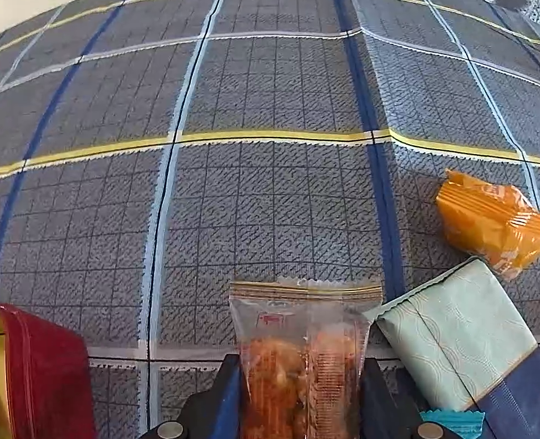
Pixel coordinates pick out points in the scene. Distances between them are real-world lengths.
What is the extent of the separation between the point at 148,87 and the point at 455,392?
0.736 ft

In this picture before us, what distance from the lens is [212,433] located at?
0.221 ft

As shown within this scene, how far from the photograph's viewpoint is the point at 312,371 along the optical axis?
0.314ft

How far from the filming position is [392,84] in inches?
7.35

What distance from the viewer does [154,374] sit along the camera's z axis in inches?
4.56

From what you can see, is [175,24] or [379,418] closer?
[379,418]

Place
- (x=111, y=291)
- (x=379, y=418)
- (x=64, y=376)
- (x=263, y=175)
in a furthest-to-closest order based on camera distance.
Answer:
(x=263, y=175) > (x=111, y=291) > (x=64, y=376) > (x=379, y=418)

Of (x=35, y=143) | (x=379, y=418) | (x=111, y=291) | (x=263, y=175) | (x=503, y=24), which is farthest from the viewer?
(x=503, y=24)

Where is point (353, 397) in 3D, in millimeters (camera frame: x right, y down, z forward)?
(25, 53, 91)

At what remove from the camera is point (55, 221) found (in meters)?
0.151

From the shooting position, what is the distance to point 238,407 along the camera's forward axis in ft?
0.291

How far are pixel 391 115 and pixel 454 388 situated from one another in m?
0.138

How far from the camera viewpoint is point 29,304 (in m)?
0.130

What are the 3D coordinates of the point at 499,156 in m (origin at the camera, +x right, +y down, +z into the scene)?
(0.132, -0.043, 0.166)

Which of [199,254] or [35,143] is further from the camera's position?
[35,143]

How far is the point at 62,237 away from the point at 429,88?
227mm

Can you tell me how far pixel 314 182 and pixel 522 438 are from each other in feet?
0.458

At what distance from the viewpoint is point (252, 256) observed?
0.138m

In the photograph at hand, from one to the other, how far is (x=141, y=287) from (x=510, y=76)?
0.987ft

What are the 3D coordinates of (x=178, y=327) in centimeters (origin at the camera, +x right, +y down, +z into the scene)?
(-3.6, 4.1, 12.5)

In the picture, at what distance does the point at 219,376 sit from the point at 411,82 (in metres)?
0.199

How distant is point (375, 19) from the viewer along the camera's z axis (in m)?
0.233
